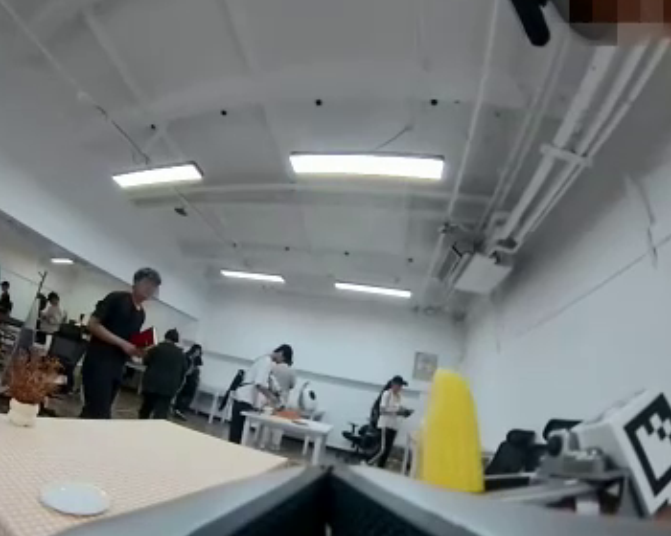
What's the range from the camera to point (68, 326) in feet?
8.6

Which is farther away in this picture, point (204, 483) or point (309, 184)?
point (309, 184)

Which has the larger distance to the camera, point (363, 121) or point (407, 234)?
point (407, 234)

